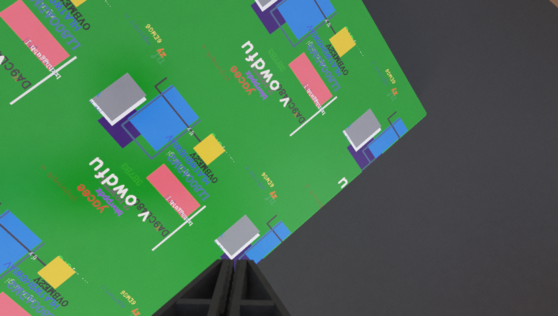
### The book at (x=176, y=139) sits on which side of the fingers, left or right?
Pretty sure it's left.

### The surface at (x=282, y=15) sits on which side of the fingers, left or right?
Pretty sure it's right.

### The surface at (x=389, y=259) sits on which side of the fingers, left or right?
Pretty sure it's right.

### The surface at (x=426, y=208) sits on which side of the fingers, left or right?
Pretty sure it's right.

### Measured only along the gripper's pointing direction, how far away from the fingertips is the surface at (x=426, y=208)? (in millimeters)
104 millimeters in the pointing direction.

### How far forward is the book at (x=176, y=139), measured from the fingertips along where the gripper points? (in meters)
Around 0.060 meters forward.

